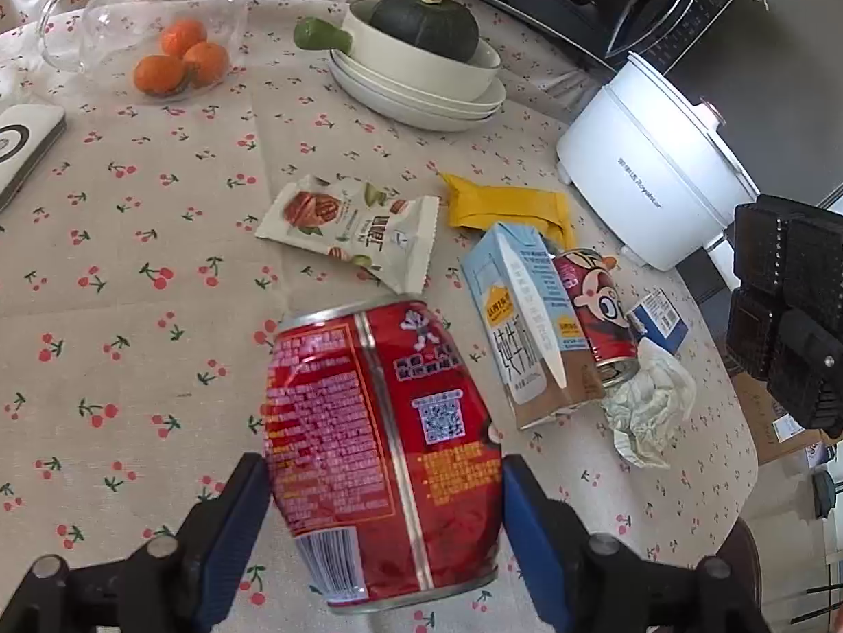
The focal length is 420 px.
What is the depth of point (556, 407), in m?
0.21
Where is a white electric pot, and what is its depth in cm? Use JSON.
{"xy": [645, 154], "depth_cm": 32.7}
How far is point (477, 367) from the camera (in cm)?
24.9
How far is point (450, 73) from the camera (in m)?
0.28
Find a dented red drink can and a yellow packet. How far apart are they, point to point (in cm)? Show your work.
Dented red drink can: pixel (382, 439), depth: about 10.1 cm
Yellow packet: pixel (477, 207), depth: about 29.0 cm
Difference in the image plane: about 14.6 cm
Depth difference = 29.0 - 10.1 = 18.9 cm
Distance = sqrt(difference in the image plane^2 + depth difference^2) = sqrt(14.6^2 + 18.9^2) = 23.9 cm
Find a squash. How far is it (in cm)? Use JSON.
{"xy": [420, 18], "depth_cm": 27.1}
